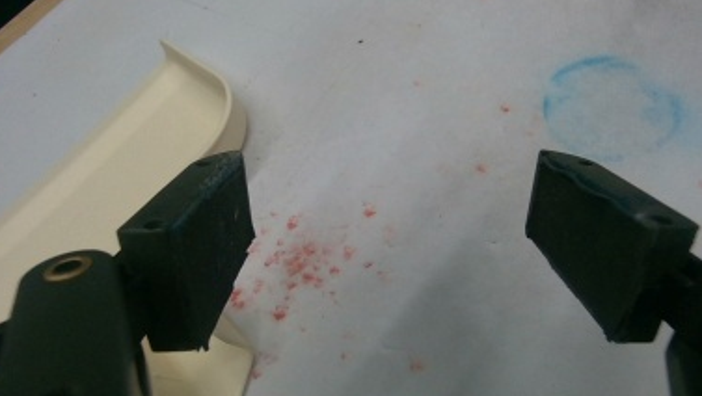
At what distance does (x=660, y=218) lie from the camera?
68 millimetres

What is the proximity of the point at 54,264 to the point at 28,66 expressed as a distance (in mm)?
303

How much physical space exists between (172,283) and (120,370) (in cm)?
2.4

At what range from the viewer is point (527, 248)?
0.438ft

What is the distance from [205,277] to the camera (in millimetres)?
85

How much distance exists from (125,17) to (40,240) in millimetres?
170

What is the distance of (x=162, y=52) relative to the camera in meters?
0.26

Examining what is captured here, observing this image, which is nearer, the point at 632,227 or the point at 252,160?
the point at 632,227

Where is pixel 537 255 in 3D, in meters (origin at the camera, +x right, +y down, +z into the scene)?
(0.062, 0.019, 0.131)

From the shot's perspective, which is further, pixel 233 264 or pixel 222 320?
pixel 222 320

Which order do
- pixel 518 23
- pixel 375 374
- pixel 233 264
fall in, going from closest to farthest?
pixel 233 264 < pixel 375 374 < pixel 518 23

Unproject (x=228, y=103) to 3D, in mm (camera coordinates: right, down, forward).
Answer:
(-54, -42, 182)

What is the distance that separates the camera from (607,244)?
0.248 feet

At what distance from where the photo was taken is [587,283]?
82mm

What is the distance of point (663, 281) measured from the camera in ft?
0.23

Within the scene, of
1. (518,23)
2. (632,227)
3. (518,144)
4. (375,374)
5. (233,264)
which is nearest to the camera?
(632,227)

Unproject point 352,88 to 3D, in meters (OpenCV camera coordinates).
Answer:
(0.001, -0.052, 0.192)

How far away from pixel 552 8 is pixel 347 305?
0.16 metres

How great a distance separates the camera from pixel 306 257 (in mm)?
157

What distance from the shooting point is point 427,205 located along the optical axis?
5.98 inches

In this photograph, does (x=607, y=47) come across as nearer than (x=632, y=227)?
No

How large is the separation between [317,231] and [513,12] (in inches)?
5.28

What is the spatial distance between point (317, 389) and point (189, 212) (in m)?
0.08
